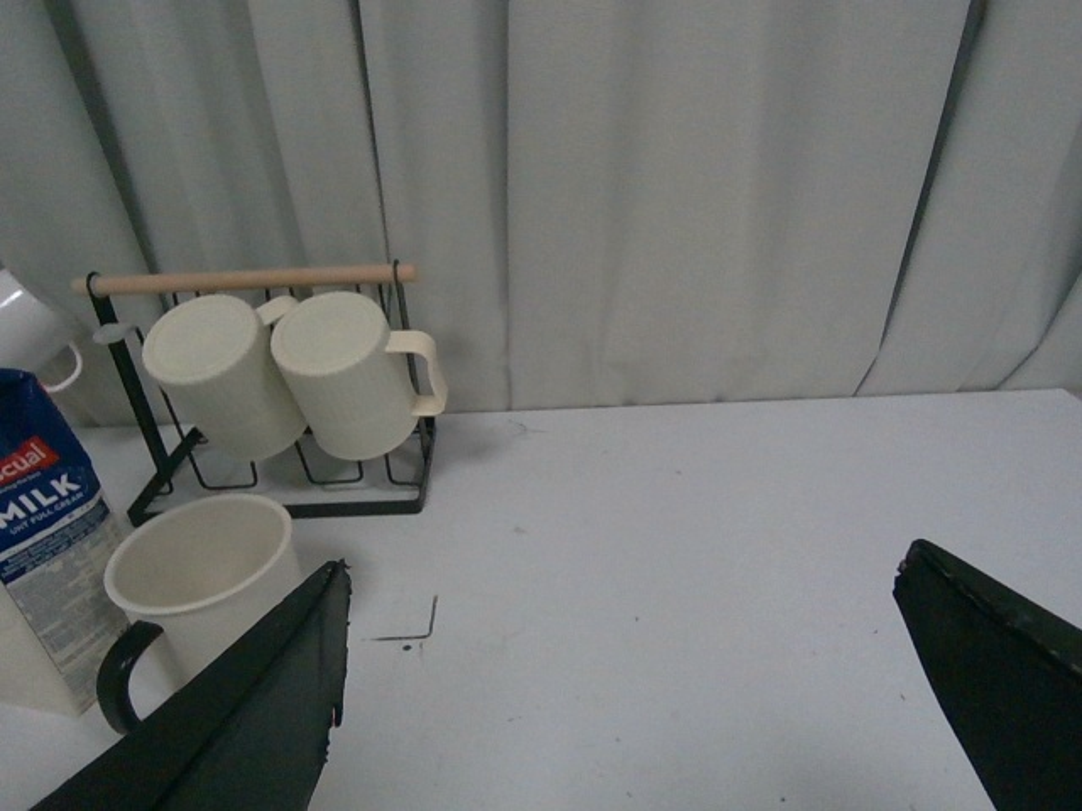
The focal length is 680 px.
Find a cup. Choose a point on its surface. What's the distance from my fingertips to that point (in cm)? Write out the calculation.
Where the fingertips would meet: at (594, 564), depth ~ 10.0 cm
Cup: at (340, 355), depth ~ 41.9 cm
Forward = object depth - fingertip depth = 41.9 - 10.0 = 31.9 cm
Right of the fingertips ~ -13.3 cm
Down from the fingertips ~ -5.9 cm
Straight-line distance = sqrt(forward**2 + right**2 + down**2) = sqrt(31.9**2 + (-13.3)**2 + (-5.9)**2) = 35.1 cm
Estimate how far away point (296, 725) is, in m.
0.081
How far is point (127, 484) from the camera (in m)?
0.563
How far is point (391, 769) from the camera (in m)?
0.345
